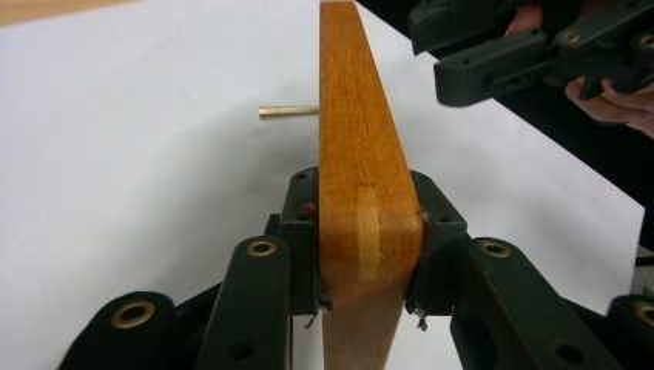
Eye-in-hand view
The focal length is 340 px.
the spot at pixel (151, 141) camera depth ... 235 millimeters
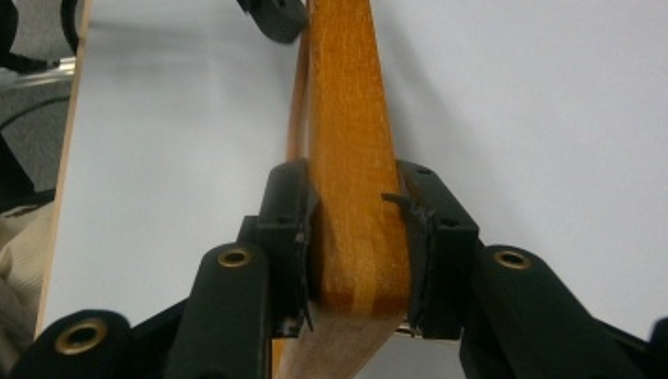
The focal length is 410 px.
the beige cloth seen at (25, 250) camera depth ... 283 millimeters
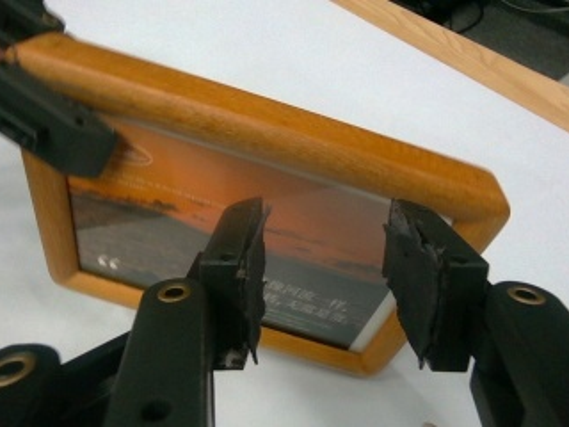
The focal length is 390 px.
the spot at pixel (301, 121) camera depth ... 106 millimeters
